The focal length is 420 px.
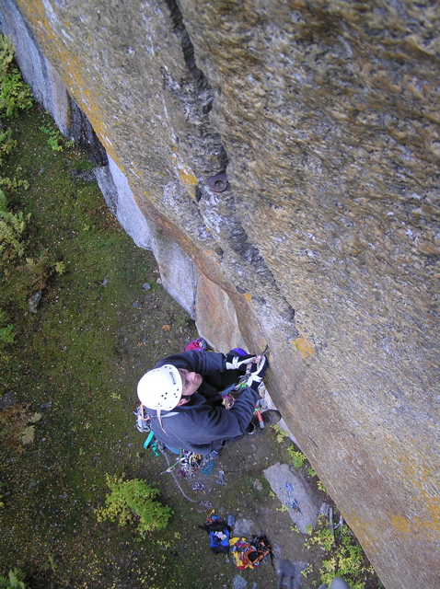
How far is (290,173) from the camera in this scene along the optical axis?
233cm

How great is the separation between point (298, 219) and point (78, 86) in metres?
2.20

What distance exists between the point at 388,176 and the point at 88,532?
7139 millimetres

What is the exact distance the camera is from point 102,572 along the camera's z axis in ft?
21.4

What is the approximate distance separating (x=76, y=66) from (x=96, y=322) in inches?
231

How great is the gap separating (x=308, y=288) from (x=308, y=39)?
5.91ft

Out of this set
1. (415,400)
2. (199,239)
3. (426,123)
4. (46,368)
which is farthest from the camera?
(46,368)

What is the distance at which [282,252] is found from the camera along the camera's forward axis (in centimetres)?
303

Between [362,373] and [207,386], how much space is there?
87.6 inches

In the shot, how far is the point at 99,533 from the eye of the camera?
6.77 m

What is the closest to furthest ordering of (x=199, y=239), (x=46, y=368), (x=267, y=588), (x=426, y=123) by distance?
(x=426, y=123) → (x=199, y=239) → (x=267, y=588) → (x=46, y=368)

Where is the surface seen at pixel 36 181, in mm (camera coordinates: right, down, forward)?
(-4318, -2651, 9945)

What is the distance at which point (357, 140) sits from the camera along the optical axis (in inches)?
73.2

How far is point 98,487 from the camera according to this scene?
280 inches

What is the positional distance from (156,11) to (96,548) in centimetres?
727

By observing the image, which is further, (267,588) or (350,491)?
(267,588)

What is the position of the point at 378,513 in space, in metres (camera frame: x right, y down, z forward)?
(1.55, 2.13, 4.13)

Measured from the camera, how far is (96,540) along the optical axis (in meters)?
6.73

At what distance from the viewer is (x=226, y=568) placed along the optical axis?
21.6 feet

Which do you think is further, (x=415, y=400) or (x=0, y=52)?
(x=0, y=52)

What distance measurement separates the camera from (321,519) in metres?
6.79

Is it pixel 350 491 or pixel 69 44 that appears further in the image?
pixel 350 491

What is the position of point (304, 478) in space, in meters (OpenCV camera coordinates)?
(1.40, 3.04, 7.01)
